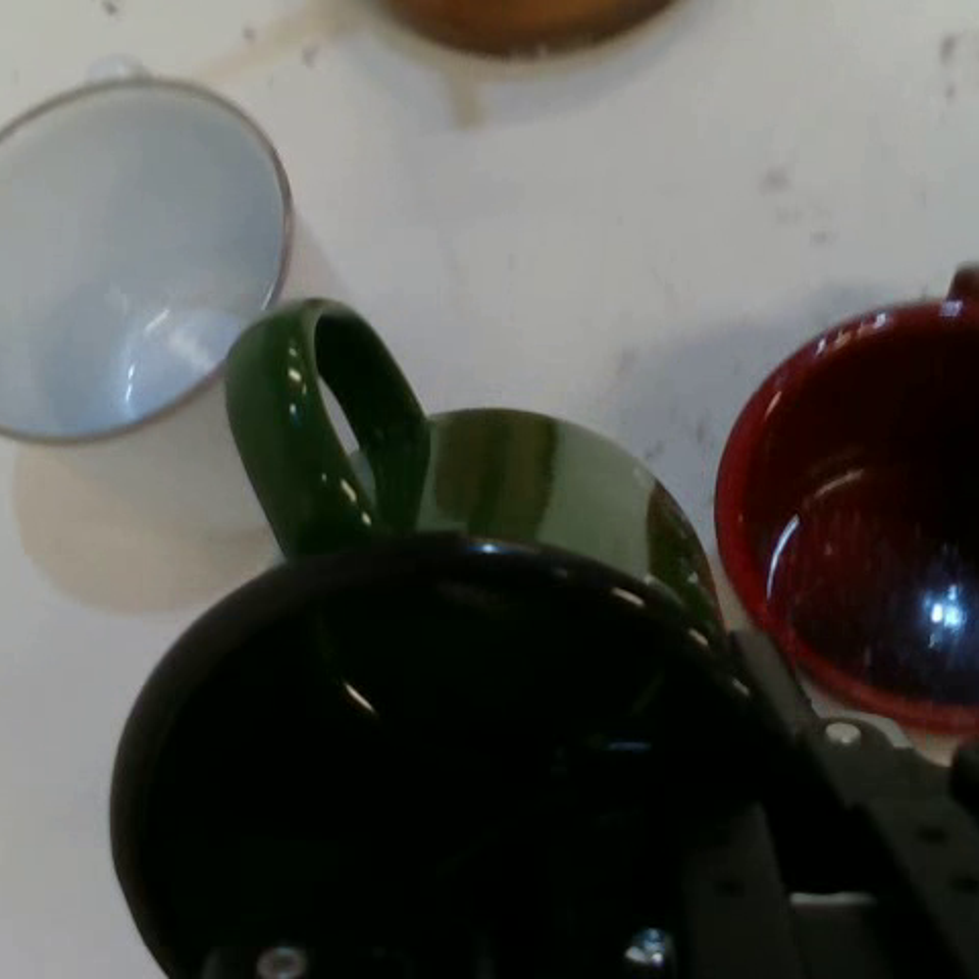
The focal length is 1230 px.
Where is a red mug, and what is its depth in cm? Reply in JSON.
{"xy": [935, 498], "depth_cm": 35.2}
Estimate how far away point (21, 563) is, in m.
0.415
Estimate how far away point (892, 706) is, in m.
0.255
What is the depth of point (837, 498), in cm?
35.9
